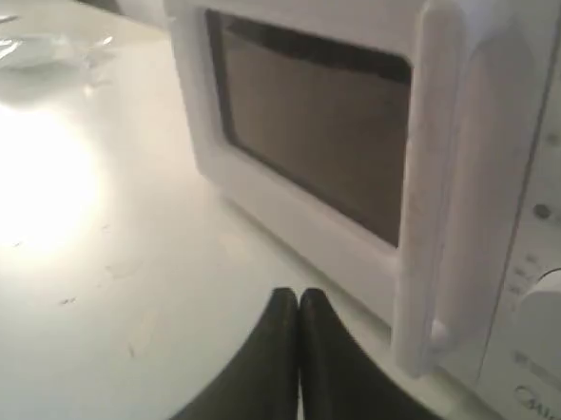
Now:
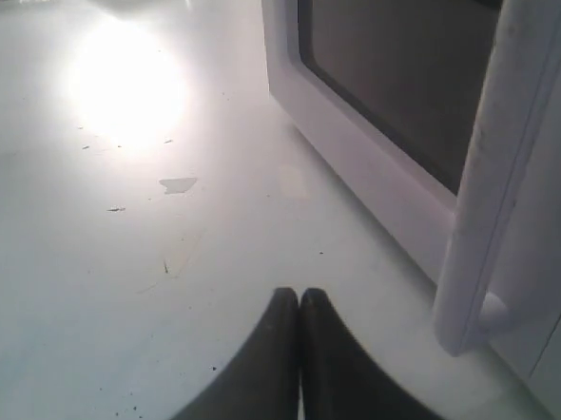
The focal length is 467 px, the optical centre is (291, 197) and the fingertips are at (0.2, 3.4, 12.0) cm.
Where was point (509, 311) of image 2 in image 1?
[450, 330]
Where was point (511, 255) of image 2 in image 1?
[444, 285]
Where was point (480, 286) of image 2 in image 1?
[429, 314]
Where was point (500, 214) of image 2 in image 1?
[435, 256]
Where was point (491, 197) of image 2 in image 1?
[427, 244]
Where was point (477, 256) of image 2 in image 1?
[423, 290]
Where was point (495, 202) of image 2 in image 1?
[431, 248]
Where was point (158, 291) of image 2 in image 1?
[129, 373]
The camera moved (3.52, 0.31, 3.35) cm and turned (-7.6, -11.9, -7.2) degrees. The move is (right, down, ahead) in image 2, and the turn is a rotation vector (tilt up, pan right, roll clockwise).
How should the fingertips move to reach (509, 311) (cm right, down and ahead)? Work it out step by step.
Match in image 1: (450, 330)
Lens distortion: small
Corrected for the turn = (450, 330) rotated by (7.6, 11.9, 7.2) degrees = (545, 300)
Disparity in x = 545 - 509 = 36 px
Pixels from centre = 545 - 291 = 254 px
Depth = (focal length * move right - pixels from centre * move ahead) / disparity = (467 * 3.52 - 254 * 3.35) / 36 = (1643.84 - 850.9) / 36 = 792.94 / 36 = 22.0 cm
Right of the camera = (x - centre x) * depth / focal length = (509 - 291) * 22.0 / 467 = 10.3 cm
Down from the camera = (y - centre y) * depth / focal length = (311 - 197) * 22.0 / 467 = 5.4 cm
Offset = (right, down, depth) - fingertips = (10.3, 5.4, 22.0) - (0.2, 3.4, 12.0) = (10.1, 2.0, 10.0) cm
Is that point where the fingertips would close? no
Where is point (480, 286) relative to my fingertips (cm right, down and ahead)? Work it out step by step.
Match in image 1: (429, 314)
Lens distortion: small
Corrected for the turn = (429, 314) rotated by (7.6, 11.9, 7.2) degrees = (524, 280)
Disparity in x = 524 - 480 = 44 px
Pixels from centre = 524 - 291 = 233 px
Depth = (focal length * move right - pixels from centre * move ahead) / disparity = (467 * 3.52 - 233 * 3.35) / 44 = (1643.84 - 780.55) / 44 = 863.29 / 44 = 19.6 cm
Right of the camera = (x - centre x) * depth / focal length = (480 - 291) * 19.6 / 467 = 7.9 cm
Down from the camera = (y - centre y) * depth / focal length = (286 - 197) * 19.6 / 467 = 3.7 cm
Offset = (right, down, depth) - fingertips = (7.9, 3.7, 19.6) - (0.2, 3.4, 12.0) = (7.7, 0.3, 7.6) cm
Is that point where the fingertips would close? no
